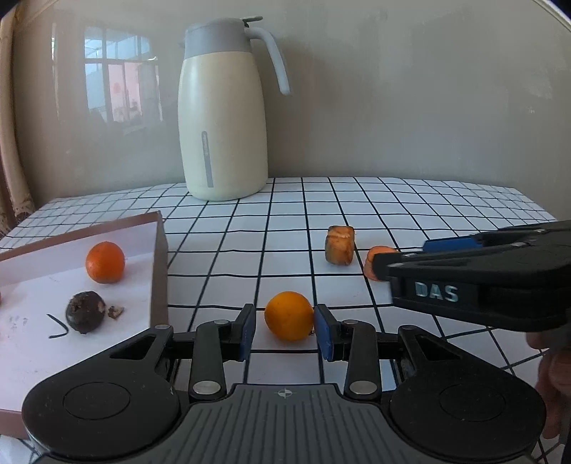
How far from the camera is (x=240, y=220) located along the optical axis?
1.072 ft

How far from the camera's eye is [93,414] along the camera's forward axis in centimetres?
4.1

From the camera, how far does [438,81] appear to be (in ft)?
1.208

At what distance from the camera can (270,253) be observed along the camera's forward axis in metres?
0.267

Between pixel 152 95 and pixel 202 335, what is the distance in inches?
19.19

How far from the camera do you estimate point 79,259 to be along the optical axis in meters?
0.234

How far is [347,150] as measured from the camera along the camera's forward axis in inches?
17.77

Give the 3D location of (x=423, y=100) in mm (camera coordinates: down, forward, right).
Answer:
(-269, 392, 256)

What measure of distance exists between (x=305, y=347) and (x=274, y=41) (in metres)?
0.361

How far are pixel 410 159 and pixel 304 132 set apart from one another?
209 mm

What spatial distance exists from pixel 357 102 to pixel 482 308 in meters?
0.436

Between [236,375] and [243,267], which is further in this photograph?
[243,267]

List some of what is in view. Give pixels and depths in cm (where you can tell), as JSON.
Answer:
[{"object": "dark shrivelled fruit", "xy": [85, 311], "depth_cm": 16.2}, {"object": "cardboard tray", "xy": [160, 264]}, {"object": "thermos jug", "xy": [223, 118], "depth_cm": 31.8}]

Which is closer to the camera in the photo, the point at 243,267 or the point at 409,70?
the point at 243,267

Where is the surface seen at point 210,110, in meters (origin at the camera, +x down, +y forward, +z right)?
(-0.179, 0.310, -0.099)

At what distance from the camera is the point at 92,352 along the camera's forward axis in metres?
0.153

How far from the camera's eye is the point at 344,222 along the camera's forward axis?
0.316 meters

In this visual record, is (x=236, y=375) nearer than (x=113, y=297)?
Yes
